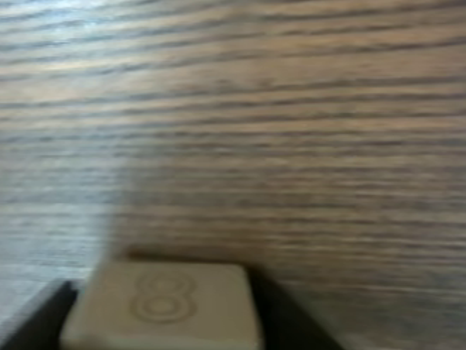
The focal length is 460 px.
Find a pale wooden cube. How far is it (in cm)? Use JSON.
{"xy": [161, 332], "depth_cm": 7.1}
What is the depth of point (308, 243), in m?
0.093
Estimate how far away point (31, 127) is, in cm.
10.1
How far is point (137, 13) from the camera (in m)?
0.088
